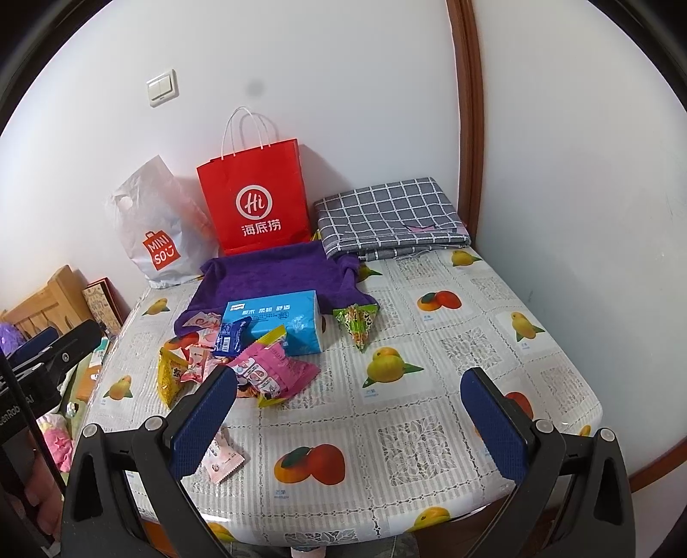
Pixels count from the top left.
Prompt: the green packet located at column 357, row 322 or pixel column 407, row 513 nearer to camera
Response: pixel column 407, row 513

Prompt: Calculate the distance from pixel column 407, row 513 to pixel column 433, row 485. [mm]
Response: Straight line: 43 mm.

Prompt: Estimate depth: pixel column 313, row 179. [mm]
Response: Depth: 655 mm.

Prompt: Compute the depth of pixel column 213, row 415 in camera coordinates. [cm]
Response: 8.3 cm, roughly.

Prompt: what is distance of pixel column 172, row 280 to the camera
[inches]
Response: The camera is 23.6 in from pixel column 172, row 280.

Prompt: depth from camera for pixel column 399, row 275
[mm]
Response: Pixel column 399, row 275 sits about 539 mm away.

